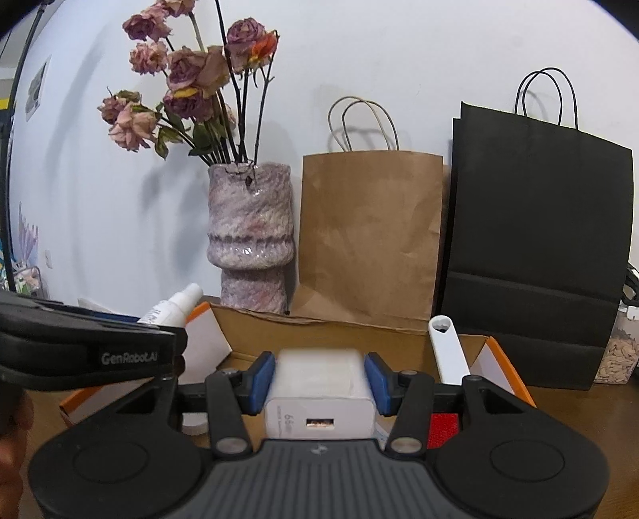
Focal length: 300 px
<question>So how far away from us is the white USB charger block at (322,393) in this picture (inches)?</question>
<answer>4.0 in</answer>
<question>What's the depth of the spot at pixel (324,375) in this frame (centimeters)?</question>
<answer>11.1 cm</answer>
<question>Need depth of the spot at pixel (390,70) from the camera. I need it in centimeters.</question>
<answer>35.5 cm</answer>
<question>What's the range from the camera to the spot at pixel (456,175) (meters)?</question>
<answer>0.299 m</answer>
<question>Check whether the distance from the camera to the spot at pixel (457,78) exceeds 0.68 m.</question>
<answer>No</answer>
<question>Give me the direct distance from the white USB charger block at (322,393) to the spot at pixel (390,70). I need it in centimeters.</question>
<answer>46.2 cm</answer>
